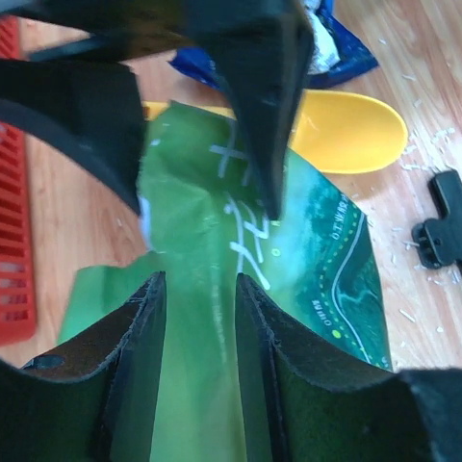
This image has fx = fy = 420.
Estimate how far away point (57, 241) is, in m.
0.406
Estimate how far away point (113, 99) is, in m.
0.174
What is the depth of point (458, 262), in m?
0.300
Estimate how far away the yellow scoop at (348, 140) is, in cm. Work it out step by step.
True size ≈ 5.6 cm
Endpoints: (344, 173), (355, 94)
Size in the image = √((355 − 344)² + (173 − 94)²) = 80 px
Distance from the camera = focal length × true size ÷ size in the image = 420 × 5.6 ÷ 80 = 29.4 cm
